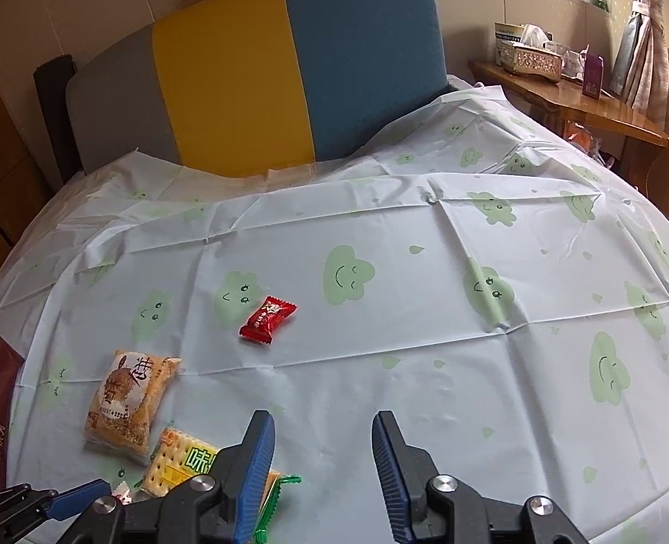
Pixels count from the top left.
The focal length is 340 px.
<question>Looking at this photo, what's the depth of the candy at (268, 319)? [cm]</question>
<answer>25.4 centimetres</answer>
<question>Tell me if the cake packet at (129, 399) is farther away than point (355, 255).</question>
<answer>no</answer>
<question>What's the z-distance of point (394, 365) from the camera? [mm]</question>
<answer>224 millimetres</answer>
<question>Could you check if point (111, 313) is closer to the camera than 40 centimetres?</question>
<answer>yes</answer>
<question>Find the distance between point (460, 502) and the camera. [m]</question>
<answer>0.060 metres</answer>
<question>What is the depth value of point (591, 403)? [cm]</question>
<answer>17.5 centimetres</answer>
